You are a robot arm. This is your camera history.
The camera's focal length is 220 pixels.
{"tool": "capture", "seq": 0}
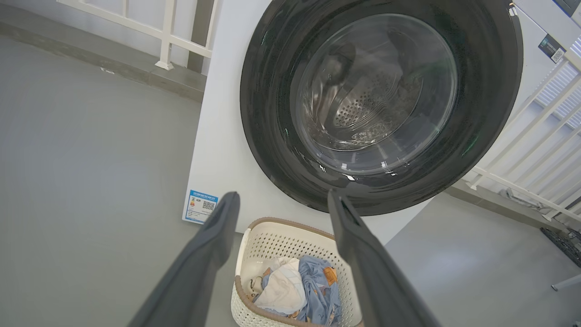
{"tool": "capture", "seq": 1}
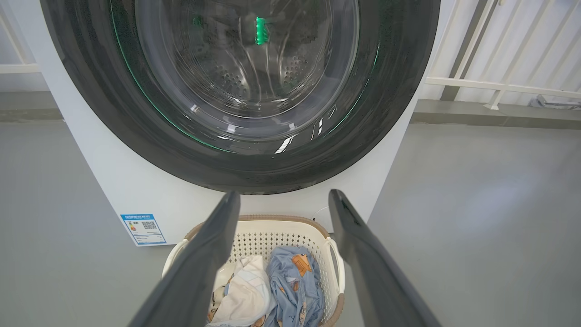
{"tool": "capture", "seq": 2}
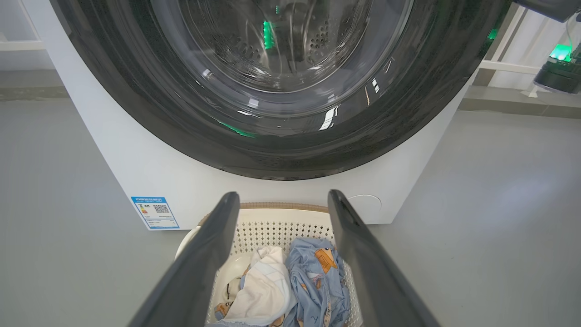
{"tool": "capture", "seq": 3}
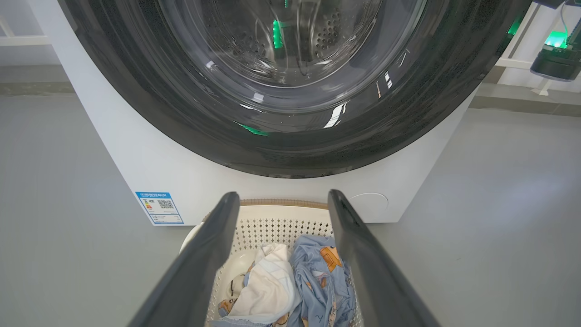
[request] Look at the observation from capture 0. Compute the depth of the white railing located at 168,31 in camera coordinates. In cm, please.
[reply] 99.6cm
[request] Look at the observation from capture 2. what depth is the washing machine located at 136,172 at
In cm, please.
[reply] 38.5cm
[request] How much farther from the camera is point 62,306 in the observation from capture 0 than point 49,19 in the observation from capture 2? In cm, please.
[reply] 12.5cm
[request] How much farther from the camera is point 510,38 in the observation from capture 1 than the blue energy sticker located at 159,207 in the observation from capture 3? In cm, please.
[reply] 70.8cm
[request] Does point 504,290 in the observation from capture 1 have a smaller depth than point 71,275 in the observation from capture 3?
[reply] nope
